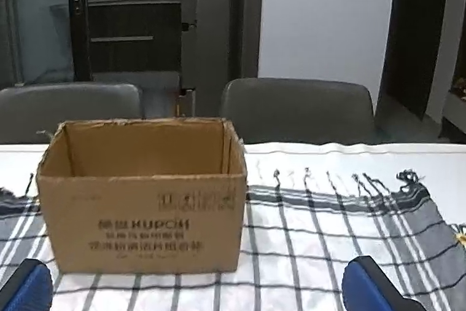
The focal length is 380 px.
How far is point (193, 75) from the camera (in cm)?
181.0
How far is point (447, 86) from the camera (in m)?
2.43
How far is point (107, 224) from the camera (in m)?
0.42
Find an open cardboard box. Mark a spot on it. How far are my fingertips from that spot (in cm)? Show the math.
Where the fingertips would meet: pixel (198, 259), depth ≈ 12.9 cm
Open cardboard box: pixel (145, 203), depth ≈ 40.3 cm
Forward = object depth - fingertip depth = 40.3 - 12.9 = 27.4 cm
Right of the fingertips ≈ -5.5 cm
Down from the fingertips ≈ 1.5 cm
Total distance = sqrt(forward^2 + right^2 + down^2) = sqrt(27.4^2 + (-5.5)^2 + 1.5^2) = 28.0 cm
